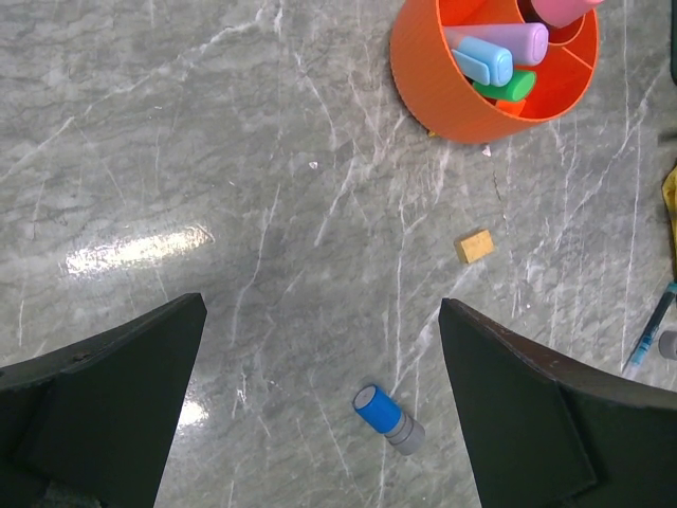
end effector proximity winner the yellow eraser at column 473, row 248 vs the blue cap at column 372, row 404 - The blue cap.
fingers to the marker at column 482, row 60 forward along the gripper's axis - 177 millimeters.
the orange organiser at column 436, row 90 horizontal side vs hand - Right.
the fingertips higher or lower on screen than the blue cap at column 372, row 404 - Higher.
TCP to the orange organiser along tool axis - 211 millimeters.
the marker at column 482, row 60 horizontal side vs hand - Right.
